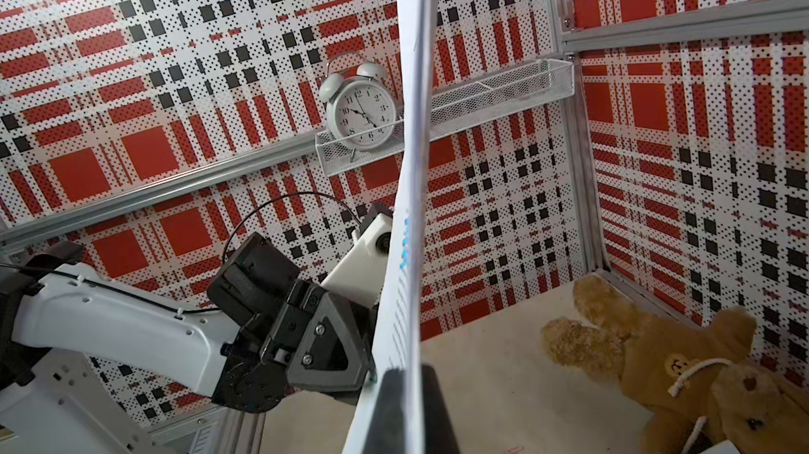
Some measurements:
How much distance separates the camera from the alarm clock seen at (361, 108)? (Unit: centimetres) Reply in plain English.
From where the picture was taken, the alarm clock seen at (361, 108) is about 62.0 cm away.
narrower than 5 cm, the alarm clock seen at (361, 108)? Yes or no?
no
